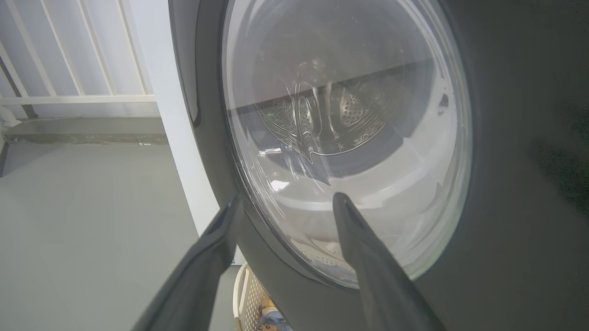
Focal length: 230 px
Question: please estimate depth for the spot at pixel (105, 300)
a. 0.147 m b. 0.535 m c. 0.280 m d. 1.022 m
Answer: b.

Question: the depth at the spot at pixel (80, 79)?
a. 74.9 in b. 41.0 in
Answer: b.

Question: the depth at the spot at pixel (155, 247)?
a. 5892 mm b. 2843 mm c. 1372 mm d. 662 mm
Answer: d.

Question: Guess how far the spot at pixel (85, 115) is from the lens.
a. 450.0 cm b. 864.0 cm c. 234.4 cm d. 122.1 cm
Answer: d.

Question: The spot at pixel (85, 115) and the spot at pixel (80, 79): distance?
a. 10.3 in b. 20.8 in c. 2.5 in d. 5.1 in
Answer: a.

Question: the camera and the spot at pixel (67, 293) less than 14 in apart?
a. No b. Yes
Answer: a.

